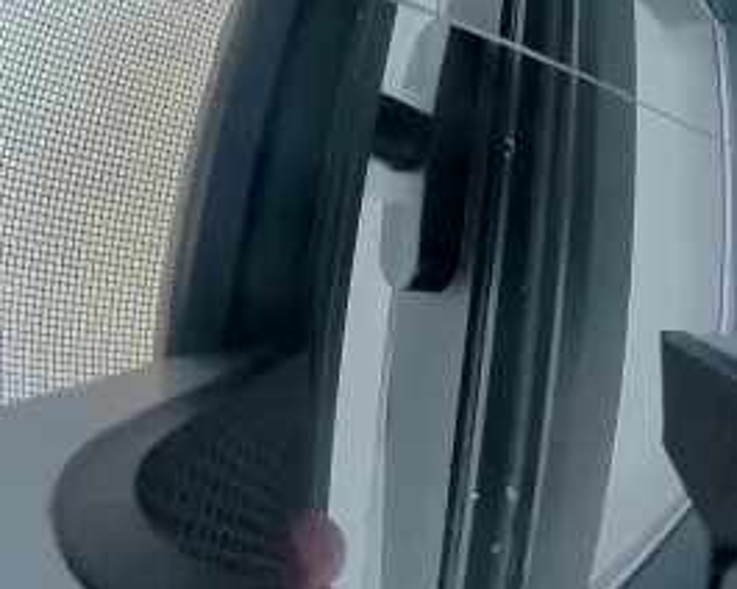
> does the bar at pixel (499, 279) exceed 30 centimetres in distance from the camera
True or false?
False
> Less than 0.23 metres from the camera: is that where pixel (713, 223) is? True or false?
False
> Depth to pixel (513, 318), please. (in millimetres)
158 millimetres
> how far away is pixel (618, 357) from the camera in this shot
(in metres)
0.200 metres
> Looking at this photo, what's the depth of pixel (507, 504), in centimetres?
16.7 centimetres
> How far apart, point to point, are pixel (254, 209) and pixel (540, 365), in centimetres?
11.8 centimetres
